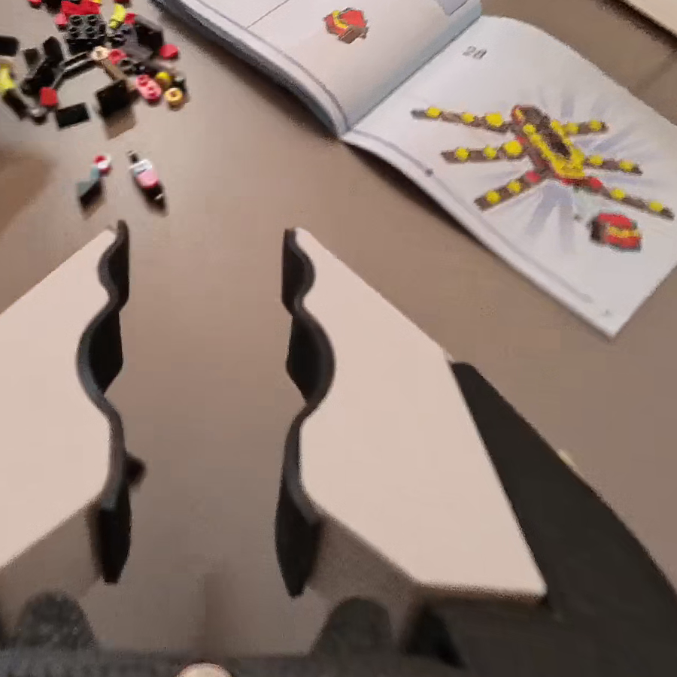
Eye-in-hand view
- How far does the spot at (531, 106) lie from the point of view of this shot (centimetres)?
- 28.0cm.
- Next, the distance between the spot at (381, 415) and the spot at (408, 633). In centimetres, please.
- 2.6cm.
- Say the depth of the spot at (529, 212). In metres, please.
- 0.266m.
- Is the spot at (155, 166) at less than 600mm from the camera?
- Yes.
